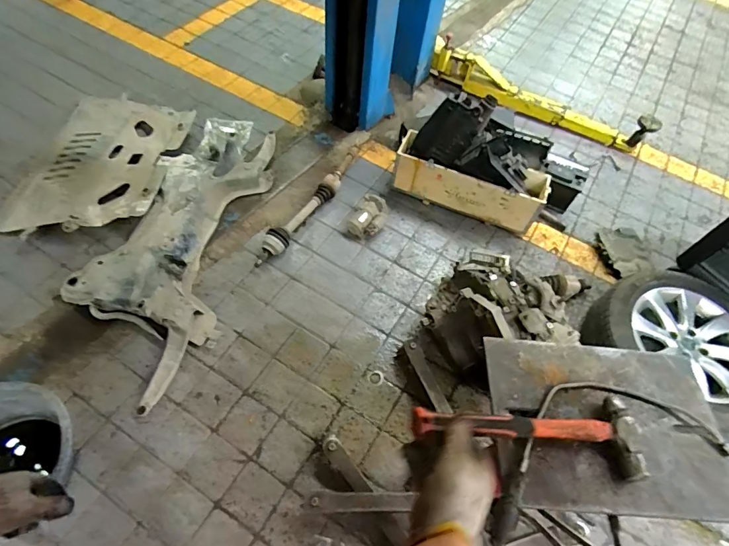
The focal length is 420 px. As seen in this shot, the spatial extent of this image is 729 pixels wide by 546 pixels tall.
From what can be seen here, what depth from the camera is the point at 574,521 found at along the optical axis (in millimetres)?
1237

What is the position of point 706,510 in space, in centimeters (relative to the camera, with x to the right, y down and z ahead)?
(46.6, 32.5, 57.3)

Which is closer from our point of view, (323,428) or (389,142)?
(323,428)

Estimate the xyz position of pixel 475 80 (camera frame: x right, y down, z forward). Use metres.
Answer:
(0.636, -1.097, 2.398)

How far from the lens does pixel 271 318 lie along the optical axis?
1.618m

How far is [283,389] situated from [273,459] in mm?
226

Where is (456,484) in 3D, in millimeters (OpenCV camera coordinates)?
(92, 214, 424)

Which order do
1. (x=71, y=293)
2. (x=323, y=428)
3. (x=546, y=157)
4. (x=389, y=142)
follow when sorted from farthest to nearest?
(x=389, y=142)
(x=546, y=157)
(x=71, y=293)
(x=323, y=428)

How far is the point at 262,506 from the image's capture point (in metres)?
1.284

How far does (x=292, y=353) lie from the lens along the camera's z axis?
155.7cm

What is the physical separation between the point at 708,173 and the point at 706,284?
1.011 m

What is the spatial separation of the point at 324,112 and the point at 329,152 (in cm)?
31.7

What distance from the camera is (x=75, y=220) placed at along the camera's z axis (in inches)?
66.75

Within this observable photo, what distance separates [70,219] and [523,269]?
190.8cm

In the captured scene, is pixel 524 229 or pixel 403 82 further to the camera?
pixel 403 82

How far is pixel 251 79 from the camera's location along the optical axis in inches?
98.01

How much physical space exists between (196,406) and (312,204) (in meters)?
0.963

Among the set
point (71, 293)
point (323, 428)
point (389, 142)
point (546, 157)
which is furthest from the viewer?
point (389, 142)

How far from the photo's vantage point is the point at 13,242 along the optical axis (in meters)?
1.681

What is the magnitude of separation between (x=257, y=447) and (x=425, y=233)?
111.7 centimetres

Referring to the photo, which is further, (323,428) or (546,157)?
(546,157)

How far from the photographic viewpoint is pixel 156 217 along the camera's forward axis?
5.705 feet

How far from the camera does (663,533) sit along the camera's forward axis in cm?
131.6
